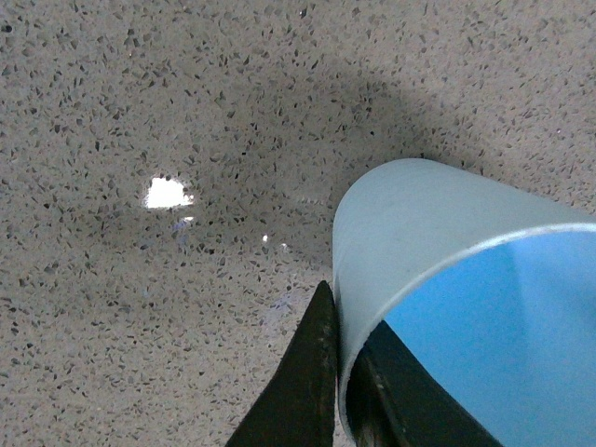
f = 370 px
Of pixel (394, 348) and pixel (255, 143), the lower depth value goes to pixel (394, 348).
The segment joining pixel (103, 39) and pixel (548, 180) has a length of 18.9 centimeters.
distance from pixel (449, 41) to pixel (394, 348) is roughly 12.5 centimeters
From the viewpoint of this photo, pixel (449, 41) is 14.3 centimeters away.
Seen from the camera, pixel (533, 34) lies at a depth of 14.9 centimeters.
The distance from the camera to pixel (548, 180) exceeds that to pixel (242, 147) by 3.1 centimeters.
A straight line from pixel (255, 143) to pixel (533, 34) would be 12.1 centimeters long.
